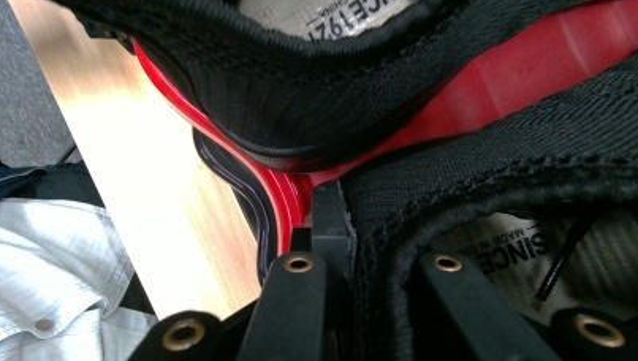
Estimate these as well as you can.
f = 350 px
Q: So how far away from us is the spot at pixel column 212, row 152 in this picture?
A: 0.359 meters
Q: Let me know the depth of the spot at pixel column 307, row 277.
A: 0.070 meters
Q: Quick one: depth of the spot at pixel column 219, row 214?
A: 0.460 meters
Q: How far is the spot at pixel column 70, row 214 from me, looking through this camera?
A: 0.473 meters
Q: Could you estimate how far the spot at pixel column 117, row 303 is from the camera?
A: 0.450 meters
